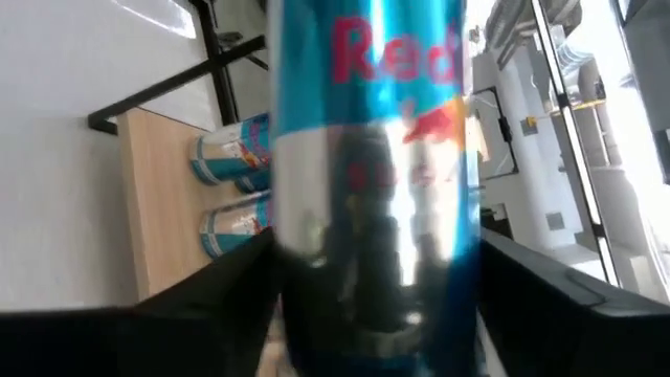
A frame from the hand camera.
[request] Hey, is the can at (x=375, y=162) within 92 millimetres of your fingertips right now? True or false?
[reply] True.
